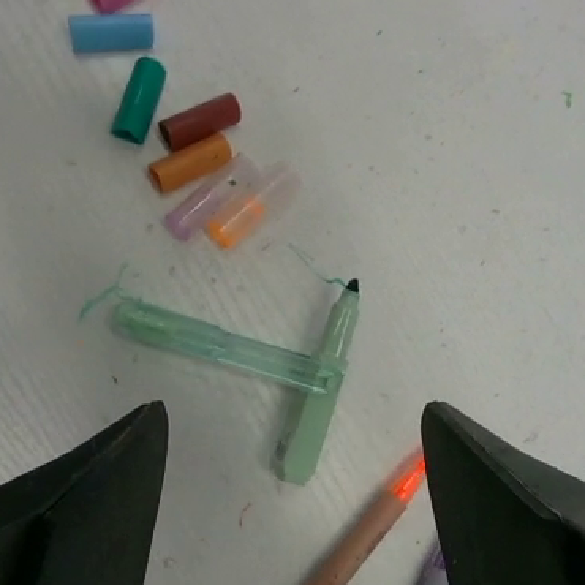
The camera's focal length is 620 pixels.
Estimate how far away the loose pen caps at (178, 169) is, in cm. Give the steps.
Real size ≈ 3.2 cm
Edges: (152, 182), (229, 145)
Size in pixels = √((229 − 152)² + (182 − 145)²) = 85 px
Distance = focal length × real size / size in pixels = 620 × 3.2 / 85 = 23.3 cm
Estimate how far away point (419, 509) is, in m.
0.256
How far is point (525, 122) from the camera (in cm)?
28.1
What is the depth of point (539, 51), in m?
0.286
